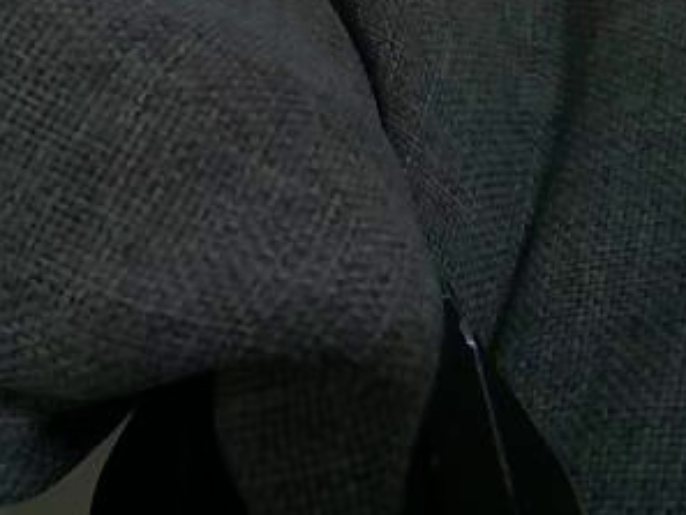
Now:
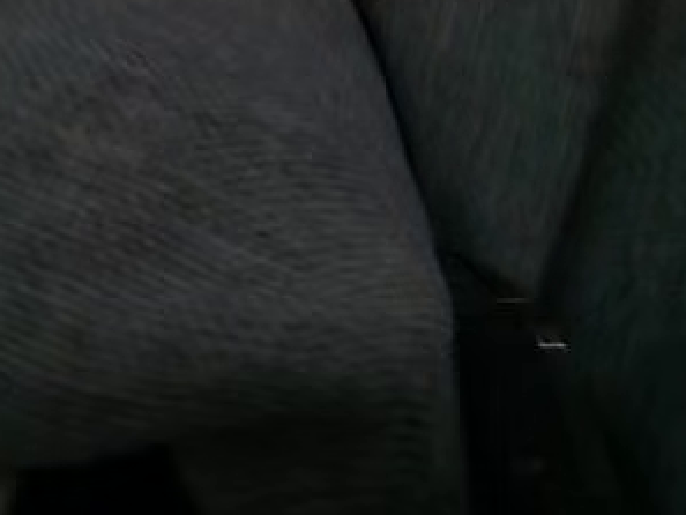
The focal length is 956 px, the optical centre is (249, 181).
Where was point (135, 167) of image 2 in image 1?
moved
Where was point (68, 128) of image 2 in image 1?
moved
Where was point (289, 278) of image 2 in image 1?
moved
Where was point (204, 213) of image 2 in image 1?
moved
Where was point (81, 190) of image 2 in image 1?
moved
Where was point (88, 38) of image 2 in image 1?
moved
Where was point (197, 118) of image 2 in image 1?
moved
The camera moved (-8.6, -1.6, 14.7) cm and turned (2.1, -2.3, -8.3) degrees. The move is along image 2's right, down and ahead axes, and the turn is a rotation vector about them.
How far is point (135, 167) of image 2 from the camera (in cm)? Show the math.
Match in image 1: it moved, so can't triangulate
Estimated depth ≈ 5.9 cm
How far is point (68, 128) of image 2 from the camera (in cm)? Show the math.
Match in image 1: it moved, so can't triangulate
Estimated depth ≈ 5.9 cm
